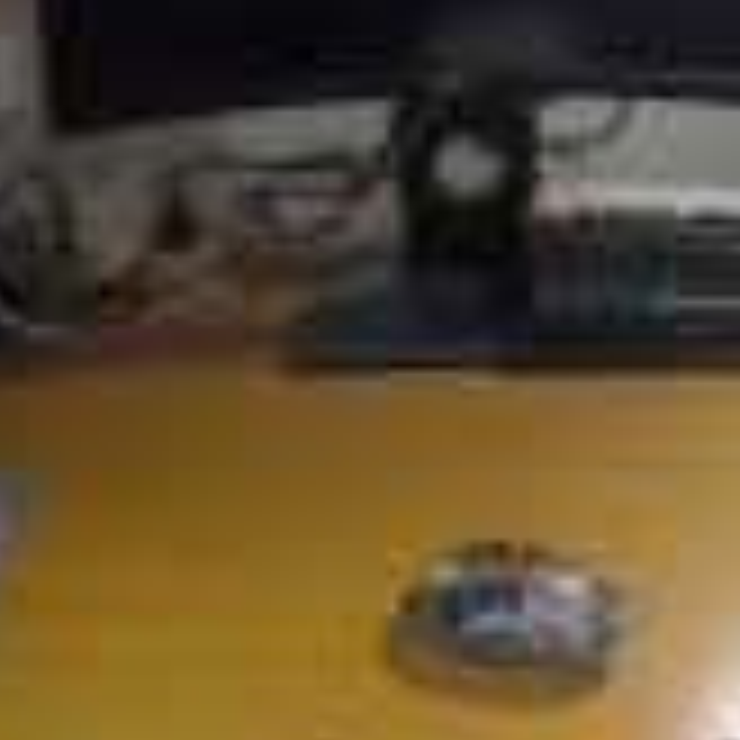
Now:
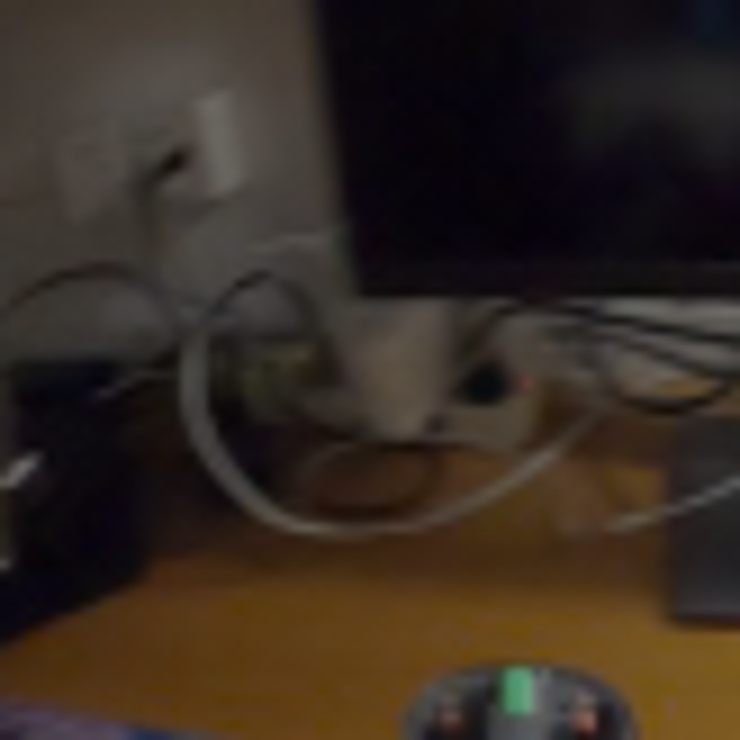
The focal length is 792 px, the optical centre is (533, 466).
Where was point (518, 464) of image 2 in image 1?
[199, 291]
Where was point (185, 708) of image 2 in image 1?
out of view
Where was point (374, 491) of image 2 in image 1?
[91, 320]
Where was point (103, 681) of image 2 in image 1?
out of view
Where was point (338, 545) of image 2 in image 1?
[58, 354]
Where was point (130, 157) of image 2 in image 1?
out of view
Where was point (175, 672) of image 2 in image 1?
out of view
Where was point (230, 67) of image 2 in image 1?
[13, 14]
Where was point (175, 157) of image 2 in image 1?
out of view
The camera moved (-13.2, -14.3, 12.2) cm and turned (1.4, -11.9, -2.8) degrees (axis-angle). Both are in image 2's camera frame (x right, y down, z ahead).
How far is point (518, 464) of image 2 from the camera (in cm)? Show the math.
Same point in image 1: (199, 291)
Lens distortion: too large to triangulate
Depth by eye ≈ 55.3 cm
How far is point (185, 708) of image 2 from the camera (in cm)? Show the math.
Same point in image 1: out of view, so can't triangulate
Depth by eye ≈ 39.6 cm
